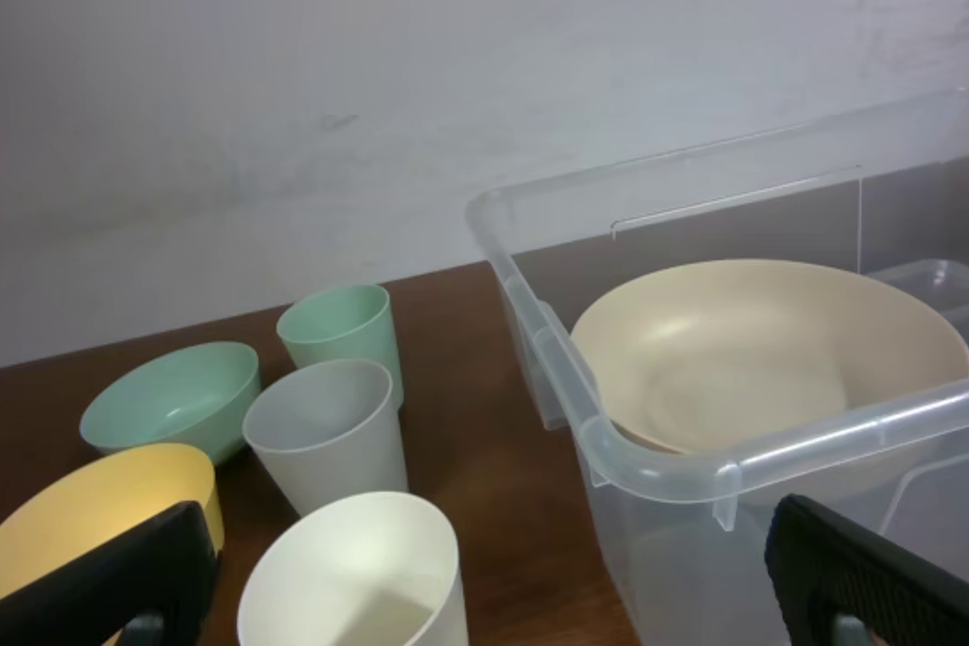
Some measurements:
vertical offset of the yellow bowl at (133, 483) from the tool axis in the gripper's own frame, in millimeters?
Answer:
The gripper should go 161 mm down.
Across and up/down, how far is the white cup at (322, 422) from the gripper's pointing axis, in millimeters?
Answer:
Move the gripper 100 mm to the left and 124 mm down.
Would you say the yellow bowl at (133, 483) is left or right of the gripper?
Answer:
Left, judging by the image.
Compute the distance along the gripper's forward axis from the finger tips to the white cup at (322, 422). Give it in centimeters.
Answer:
Around 20.3 cm to go.
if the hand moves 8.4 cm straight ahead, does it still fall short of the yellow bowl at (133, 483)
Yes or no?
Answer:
yes
